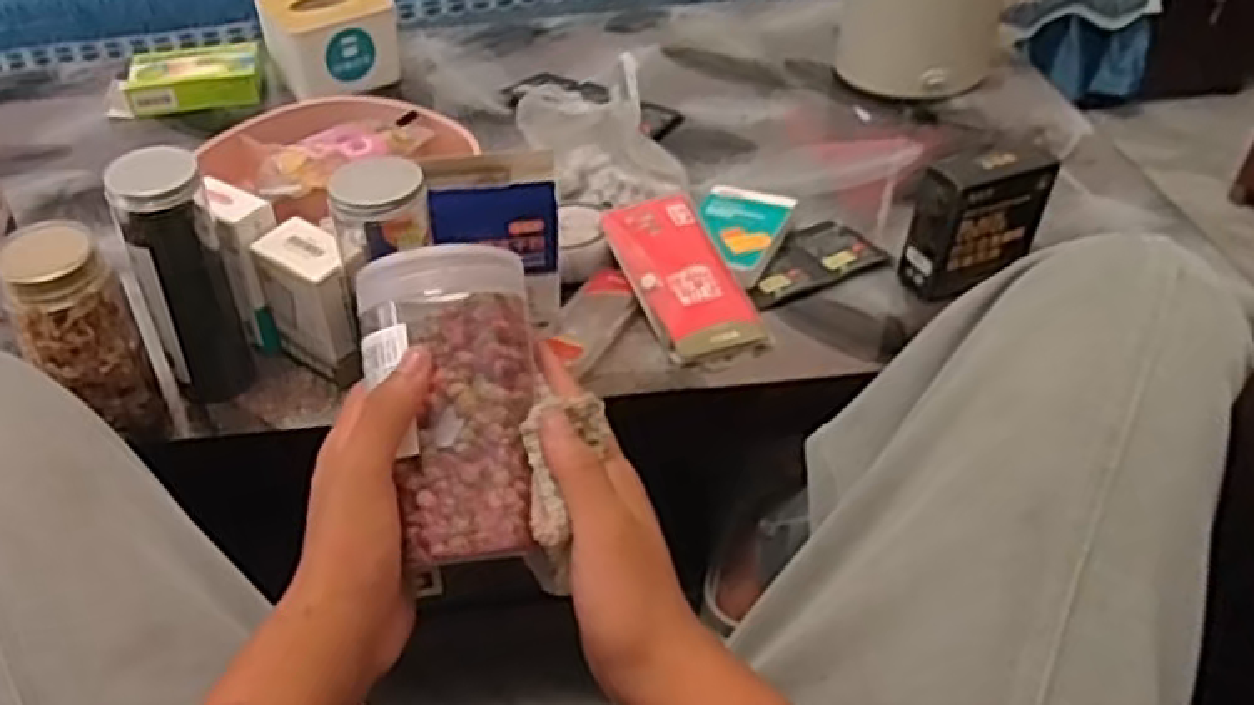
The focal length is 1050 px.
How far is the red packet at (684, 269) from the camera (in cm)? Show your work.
Opposite edges: (633, 205), (725, 354)
True size ≈ 14.0 cm
Size in pixels = √((725 − 633)² + (354 − 205)²) = 175 px
Distance from the camera = focal length × true size ÷ size in pixels = 1050 × 14.0 ÷ 175 = 84.0 cm
